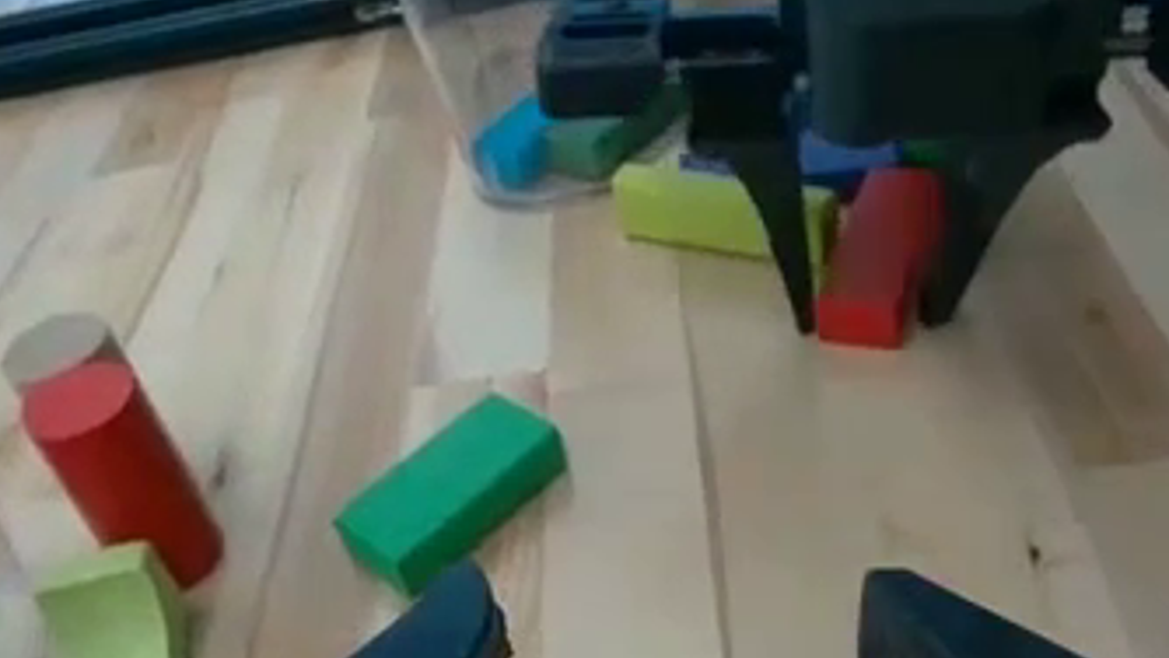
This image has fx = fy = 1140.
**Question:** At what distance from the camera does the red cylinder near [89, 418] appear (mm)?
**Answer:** 281 millimetres.

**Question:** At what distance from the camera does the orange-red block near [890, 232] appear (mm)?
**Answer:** 347 millimetres.

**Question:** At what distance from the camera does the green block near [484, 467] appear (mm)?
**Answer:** 308 millimetres.

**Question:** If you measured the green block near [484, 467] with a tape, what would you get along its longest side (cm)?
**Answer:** 6.4 centimetres.

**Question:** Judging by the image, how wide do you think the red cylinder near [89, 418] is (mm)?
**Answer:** 29 millimetres.

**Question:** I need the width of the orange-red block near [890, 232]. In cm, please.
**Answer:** 2.7 centimetres.

